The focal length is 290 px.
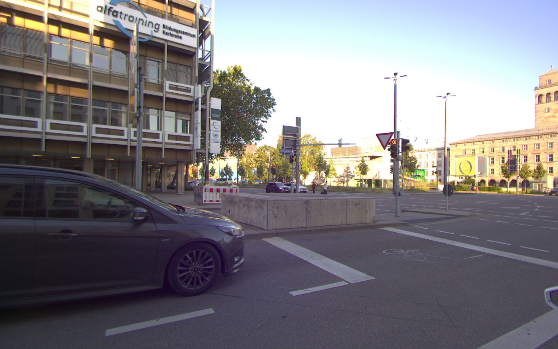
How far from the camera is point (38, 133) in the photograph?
61.9ft

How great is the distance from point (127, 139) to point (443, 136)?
42714 mm

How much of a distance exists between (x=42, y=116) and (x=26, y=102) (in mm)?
6682

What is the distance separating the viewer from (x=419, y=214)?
1267 cm

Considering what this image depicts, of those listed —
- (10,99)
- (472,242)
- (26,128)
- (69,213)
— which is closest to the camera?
(69,213)

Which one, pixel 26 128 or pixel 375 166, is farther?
pixel 375 166

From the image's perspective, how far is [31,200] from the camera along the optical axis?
2740mm

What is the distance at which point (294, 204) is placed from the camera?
25.2ft

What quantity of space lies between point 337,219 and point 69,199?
6.52 m

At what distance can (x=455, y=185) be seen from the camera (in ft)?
223

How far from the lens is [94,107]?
80.2ft

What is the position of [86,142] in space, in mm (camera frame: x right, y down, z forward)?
(-13792, -2325, 20281)

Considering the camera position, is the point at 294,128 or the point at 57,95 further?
the point at 294,128

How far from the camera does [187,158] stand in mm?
26712

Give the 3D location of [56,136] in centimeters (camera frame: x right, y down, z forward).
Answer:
(-1523, -261, 1942)

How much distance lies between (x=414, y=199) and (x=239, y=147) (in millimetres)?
31571

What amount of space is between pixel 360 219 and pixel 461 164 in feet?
251

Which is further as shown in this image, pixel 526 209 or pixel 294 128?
pixel 294 128

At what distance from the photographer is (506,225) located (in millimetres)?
9816

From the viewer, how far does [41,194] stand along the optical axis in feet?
10.3

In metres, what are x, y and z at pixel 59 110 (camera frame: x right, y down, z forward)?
(-19.90, -5.66, 25.64)

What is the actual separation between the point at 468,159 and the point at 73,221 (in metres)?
83.1

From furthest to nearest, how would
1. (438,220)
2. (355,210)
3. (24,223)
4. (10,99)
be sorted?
(10,99)
(438,220)
(355,210)
(24,223)
